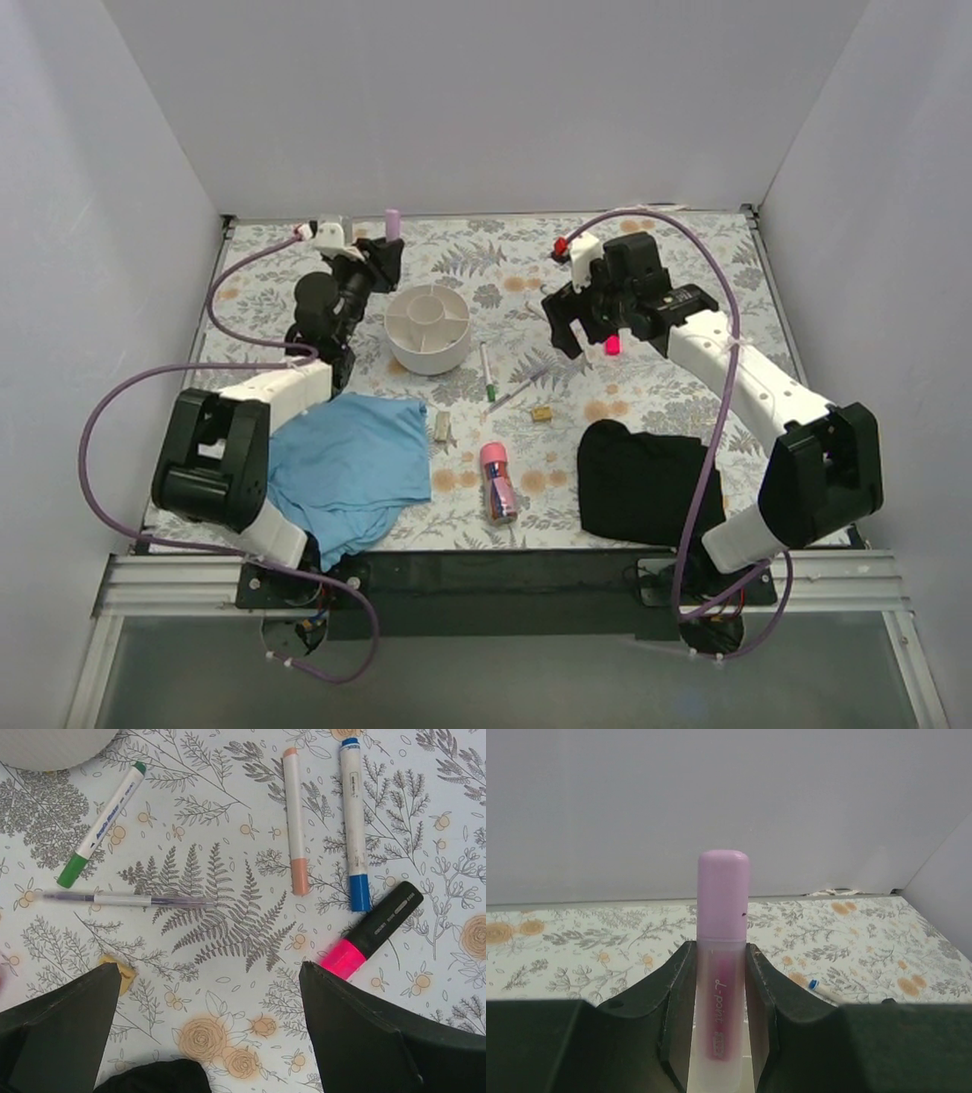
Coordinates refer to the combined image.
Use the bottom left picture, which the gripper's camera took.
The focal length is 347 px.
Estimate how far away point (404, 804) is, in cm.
29.6
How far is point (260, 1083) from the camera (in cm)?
30.8
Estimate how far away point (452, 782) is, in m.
0.295
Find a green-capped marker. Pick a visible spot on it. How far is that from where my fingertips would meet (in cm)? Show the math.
Where the fingertips would meet: pixel (208, 969), depth ≈ 14.9 cm
Green-capped marker: pixel (102, 823), depth ≈ 28.5 cm
Ahead = object depth − fingertip depth = 28.5 − 14.9 = 13.6 cm
Right of the fingertips ≈ -9.0 cm
Down from the fingertips ≈ -10.4 cm
Total distance = √(ahead² + right² + down²) = √(13.6² + (-9.0)² + (-10.4)²) = 19.3 cm
